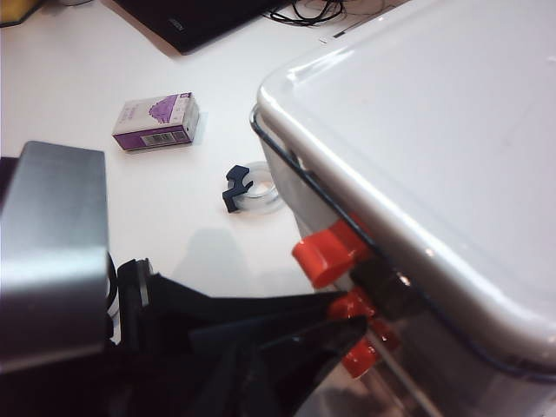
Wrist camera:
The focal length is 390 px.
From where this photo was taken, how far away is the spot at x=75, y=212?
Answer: The distance from the camera to the spot at x=75, y=212 comes out to 0.084 metres.
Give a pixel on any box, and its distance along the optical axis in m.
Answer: x=156, y=122, 0.385 metres
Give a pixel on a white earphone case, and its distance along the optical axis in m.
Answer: I don't see any white earphone case in this image.
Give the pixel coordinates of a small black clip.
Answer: x=236, y=187
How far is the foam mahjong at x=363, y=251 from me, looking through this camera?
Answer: I can't spot any foam mahjong.
